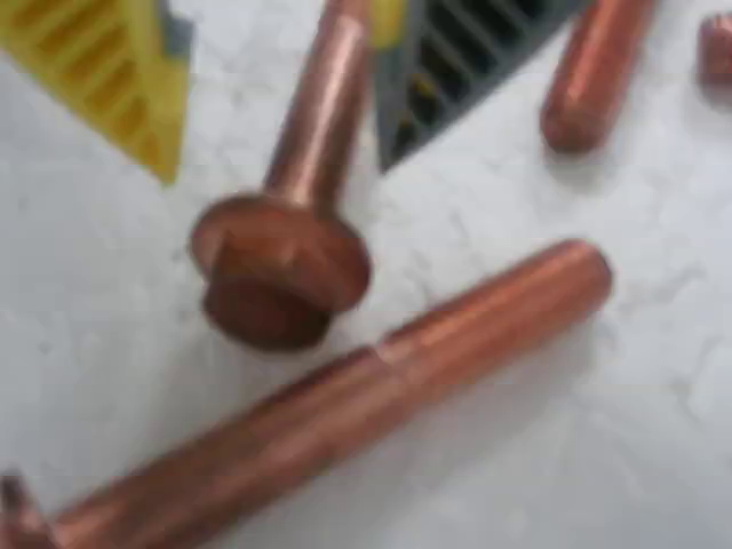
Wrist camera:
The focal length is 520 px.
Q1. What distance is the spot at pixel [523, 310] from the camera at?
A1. 138mm

